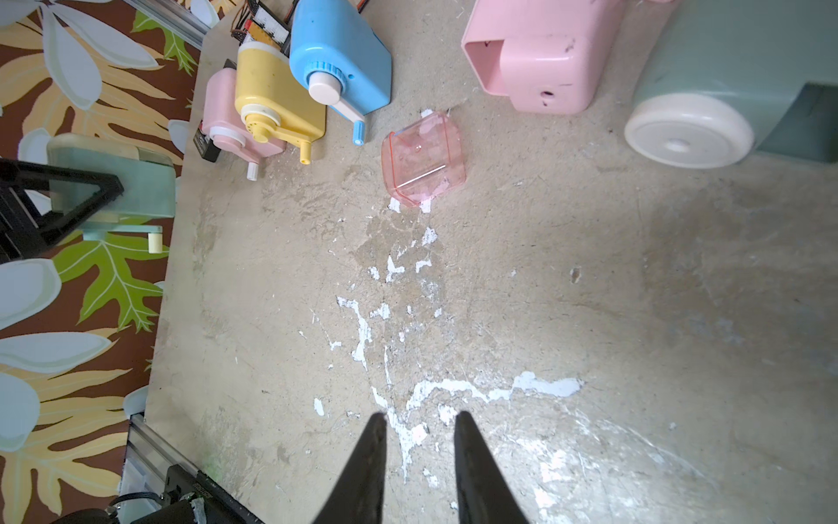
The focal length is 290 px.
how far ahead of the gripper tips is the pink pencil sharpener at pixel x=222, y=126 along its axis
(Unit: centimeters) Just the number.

28.7

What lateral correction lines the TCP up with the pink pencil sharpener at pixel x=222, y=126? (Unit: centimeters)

21.7 left

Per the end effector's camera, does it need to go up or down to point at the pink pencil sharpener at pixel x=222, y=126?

up

